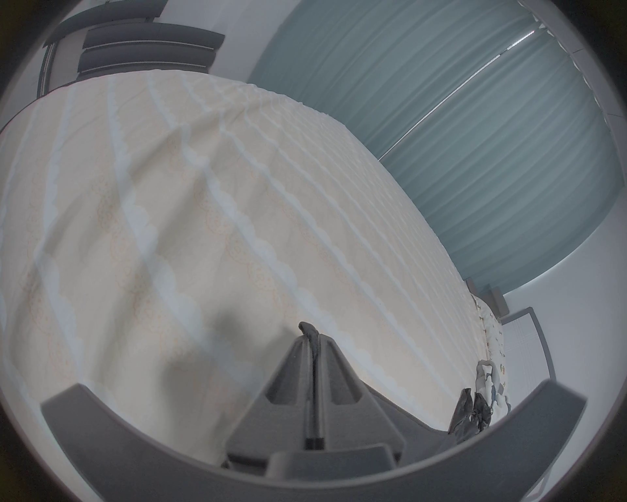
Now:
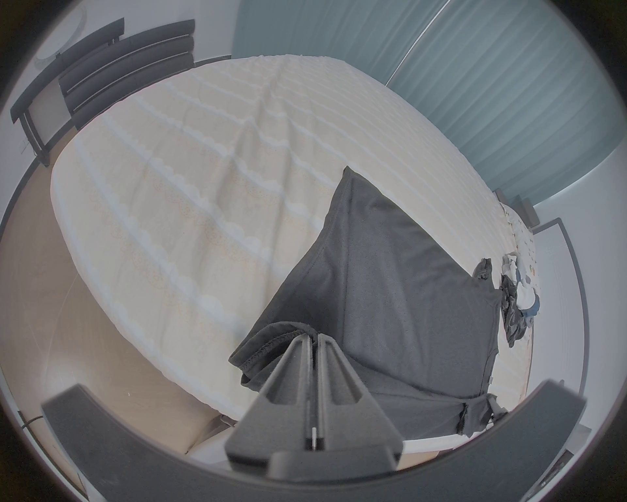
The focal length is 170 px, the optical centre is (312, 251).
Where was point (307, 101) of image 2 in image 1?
[271, 150]
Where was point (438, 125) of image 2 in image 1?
[420, 210]
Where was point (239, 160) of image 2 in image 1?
[51, 267]
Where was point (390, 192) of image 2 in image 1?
[364, 354]
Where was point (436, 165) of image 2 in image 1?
[425, 270]
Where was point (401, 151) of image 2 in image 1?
[390, 255]
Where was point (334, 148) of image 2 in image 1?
[276, 254]
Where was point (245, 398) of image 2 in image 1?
out of view
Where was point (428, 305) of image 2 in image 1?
out of view
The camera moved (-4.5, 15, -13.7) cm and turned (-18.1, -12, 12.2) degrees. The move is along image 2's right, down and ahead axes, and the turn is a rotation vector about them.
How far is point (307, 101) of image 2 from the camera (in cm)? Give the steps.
Same point in image 1: (271, 150)
Lens distortion: too large to triangulate
Depth by eye: about 32.8 cm
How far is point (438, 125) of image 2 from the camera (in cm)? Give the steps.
Same point in image 1: (420, 210)
Lens distortion: too large to triangulate
Depth by eye: about 93.8 cm
